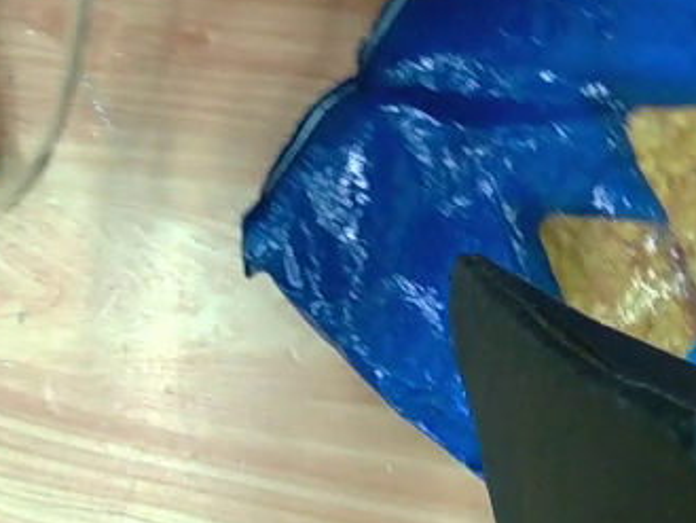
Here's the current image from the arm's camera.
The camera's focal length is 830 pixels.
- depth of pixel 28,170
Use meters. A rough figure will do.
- Estimated at 0.28 m.
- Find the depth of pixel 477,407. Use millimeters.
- 142 mm, roughly.
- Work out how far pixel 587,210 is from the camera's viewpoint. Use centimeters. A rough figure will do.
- Close to 23 cm.
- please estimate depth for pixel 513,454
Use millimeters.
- About 125 mm.
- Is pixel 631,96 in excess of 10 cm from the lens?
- Yes
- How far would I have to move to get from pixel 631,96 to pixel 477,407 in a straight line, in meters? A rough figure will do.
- The distance is about 0.12 m.
